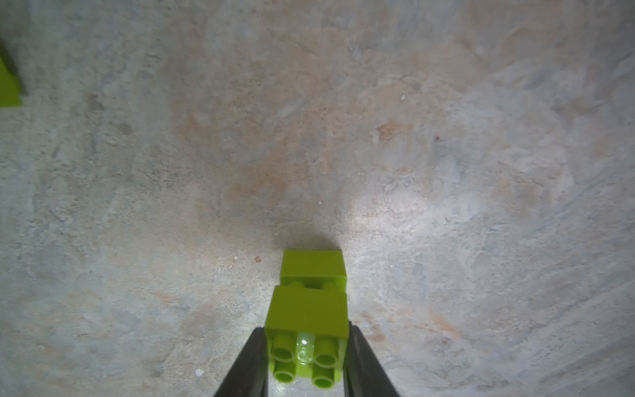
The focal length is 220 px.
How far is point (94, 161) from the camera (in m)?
0.095
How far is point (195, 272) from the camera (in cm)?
12.2
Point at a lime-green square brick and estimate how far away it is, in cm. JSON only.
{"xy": [307, 316], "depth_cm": 8.5}
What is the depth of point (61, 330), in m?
0.147
